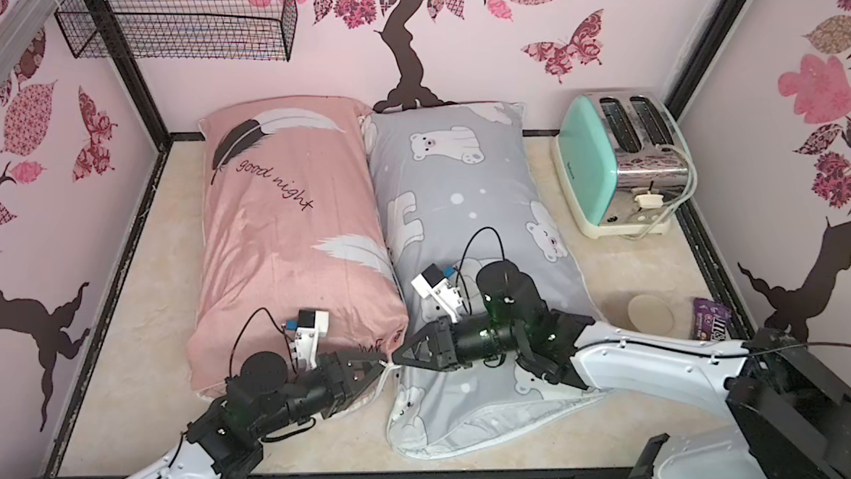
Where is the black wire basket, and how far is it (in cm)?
(187, 7), 97.8 cm
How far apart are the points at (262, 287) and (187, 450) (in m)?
0.277
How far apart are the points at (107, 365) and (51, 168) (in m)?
0.346
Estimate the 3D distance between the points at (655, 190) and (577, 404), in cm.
40.5
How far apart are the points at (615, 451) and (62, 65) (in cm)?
106.5
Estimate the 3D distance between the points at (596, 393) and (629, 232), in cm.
34.2
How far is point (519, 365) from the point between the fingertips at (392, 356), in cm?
19.0
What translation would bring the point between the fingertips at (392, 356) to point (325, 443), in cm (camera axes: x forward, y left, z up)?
6.0, 10.3, -15.3
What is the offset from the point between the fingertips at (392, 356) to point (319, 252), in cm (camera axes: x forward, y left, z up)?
10.6, 11.8, 13.6
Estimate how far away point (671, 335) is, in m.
0.862
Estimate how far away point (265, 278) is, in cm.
84.2
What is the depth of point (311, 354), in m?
0.736
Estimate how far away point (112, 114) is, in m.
1.064
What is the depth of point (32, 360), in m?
0.838
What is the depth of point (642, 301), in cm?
88.2
